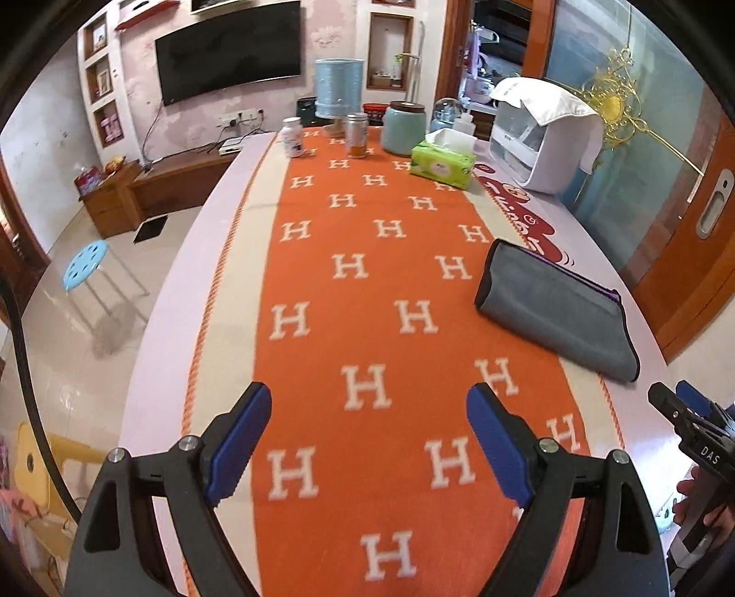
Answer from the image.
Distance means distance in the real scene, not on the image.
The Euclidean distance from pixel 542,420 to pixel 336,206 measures 44.9 cm.
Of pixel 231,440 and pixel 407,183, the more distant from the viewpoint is pixel 407,183.
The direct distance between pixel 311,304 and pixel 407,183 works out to 35.7 cm.
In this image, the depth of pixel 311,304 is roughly 33.7 cm.
